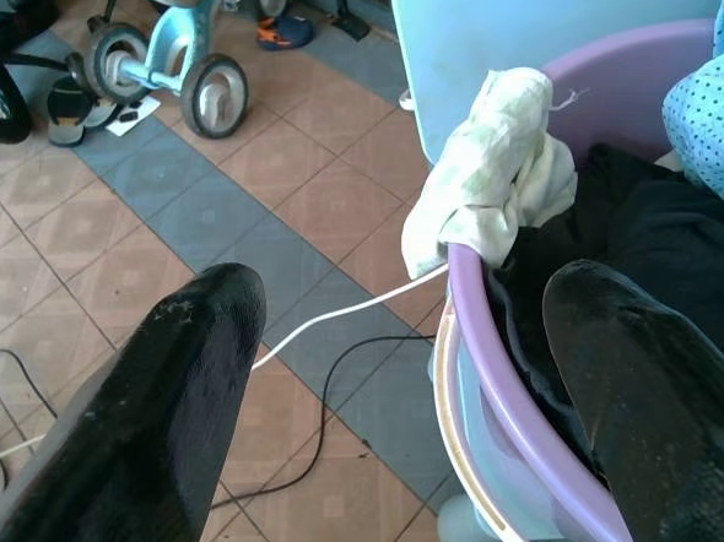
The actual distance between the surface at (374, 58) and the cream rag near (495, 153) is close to 1025mm.
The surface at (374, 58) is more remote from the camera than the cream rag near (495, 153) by 920mm.
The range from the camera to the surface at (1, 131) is 1098mm.
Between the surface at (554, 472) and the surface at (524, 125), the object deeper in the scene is the surface at (524, 125).
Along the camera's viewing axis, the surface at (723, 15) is 275mm out.
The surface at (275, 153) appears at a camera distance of 1073mm.
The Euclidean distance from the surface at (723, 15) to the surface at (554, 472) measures 278mm.
